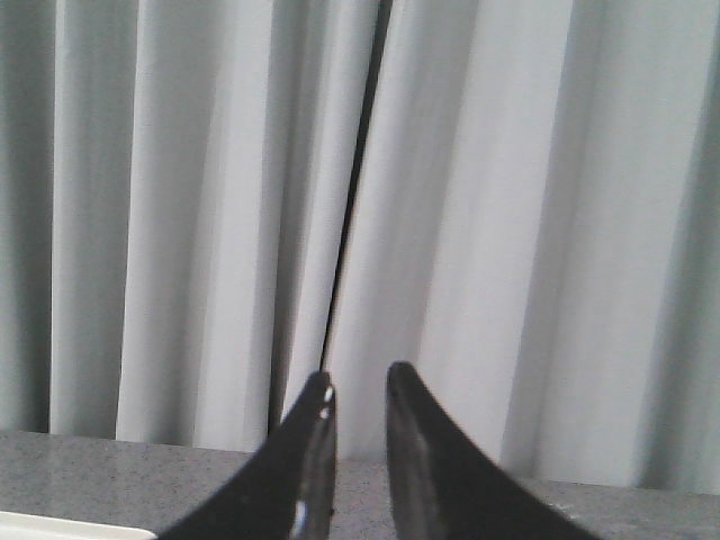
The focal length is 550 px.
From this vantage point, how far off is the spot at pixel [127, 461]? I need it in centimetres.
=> 64.6 centimetres
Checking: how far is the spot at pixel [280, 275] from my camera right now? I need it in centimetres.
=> 68.0 centimetres
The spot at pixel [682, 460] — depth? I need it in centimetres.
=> 71.3 centimetres
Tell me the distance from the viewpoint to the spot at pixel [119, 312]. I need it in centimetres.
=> 72.3 centimetres
